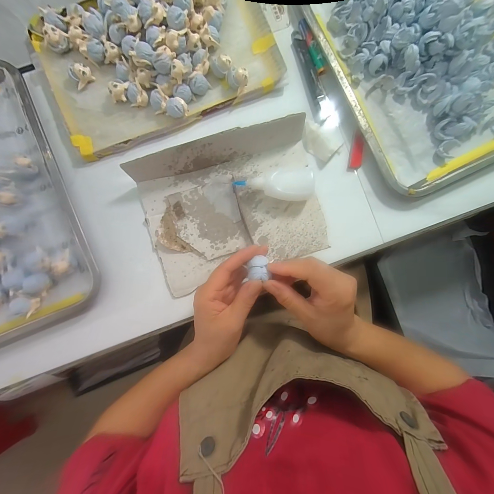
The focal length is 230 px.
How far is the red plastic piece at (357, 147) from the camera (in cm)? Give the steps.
Edges: (359, 130), (354, 170)
Physical span across the line of sight ≈ 5.7 cm
Apparent span = √((359 - 354)² + (170 - 130)²) = 40 px
Distance = focal length × physical span / apparent span = 230 × 5.7 / 40 = 32.8 cm
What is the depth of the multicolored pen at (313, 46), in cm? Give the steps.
Edges: (301, 19), (323, 72)
Physical span across the line of sight ≈ 8.1 cm
Apparent span = √((323 - 301)² + (72 - 19)²) = 57 px
Distance = focal length × physical span / apparent span = 230 × 8.1 / 57 = 32.7 cm
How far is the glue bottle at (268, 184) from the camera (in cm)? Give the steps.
Edges: (232, 184), (314, 184)
Physical span across the line of sight ≈ 10.9 cm
Apparent span = 314 - 232 = 82 px
Distance = focal length × physical span / apparent span = 230 × 10.9 / 82 = 30.6 cm
